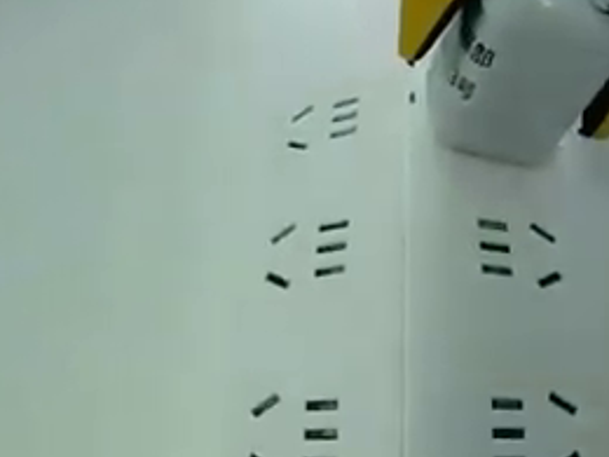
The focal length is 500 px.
Input: Is the camera more than 7 cm away from the white charger at (516, 83)? Write 1 for yes and 0 for no.
Output: 1
Input: how far away is the white charger at (516, 83) from the white desk at (5, 275)
Use centimeters. Answer in a sentence.
Output: I'd say 19.8 cm.
Input: Which is the closer of the two, the white power strip at (406, 439) or the white desk at (5, 275)? Answer in a sentence.
Output: The white power strip is in front.
Input: What is the distance between the camera and the spot at (26, 127)? Use centimeters. Tell me briefly.
Output: Somewhere near 23.7 cm.
Input: depth of the spot at (272, 230)
Use centimeters. Answer in a sentence.
Output: I'd estimate 13.5 cm.
Input: Note to self: check how much farther the spot at (19, 207) is from the camera than the spot at (197, 437). Use centimeters. Tell me briefly.
Output: Around 7.2 cm deeper.
Input: I want to know how far the spot at (411, 338) is from the camera. Use centimeters. Answer in a sentence.
Output: It's about 10.4 cm away.
Input: Could you check if the spot at (55, 125) is closer to the camera than 10 cm? Write 1 for yes and 0 for no.
Output: 0
